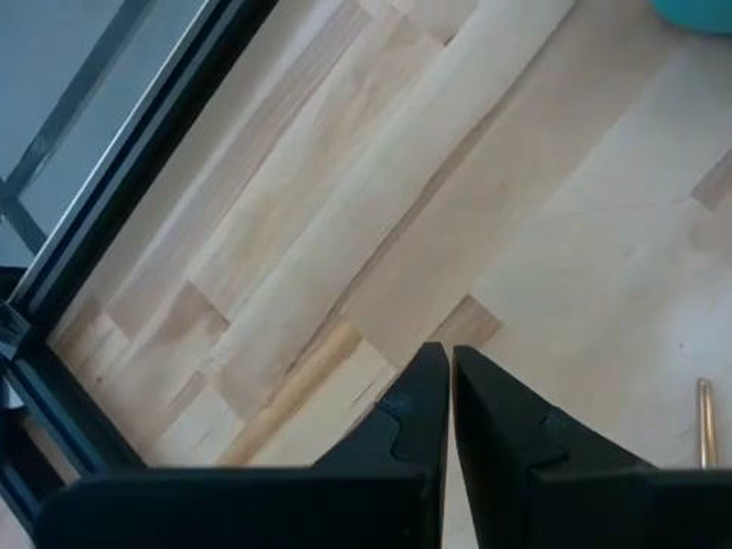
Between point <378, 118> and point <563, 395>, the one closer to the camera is point <563, 395>.
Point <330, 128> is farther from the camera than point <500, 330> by 34 mm.
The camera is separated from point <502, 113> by 231 mm.
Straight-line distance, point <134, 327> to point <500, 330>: 216 mm.
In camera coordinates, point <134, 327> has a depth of 306 mm.
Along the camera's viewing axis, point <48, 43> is 1482 mm out.
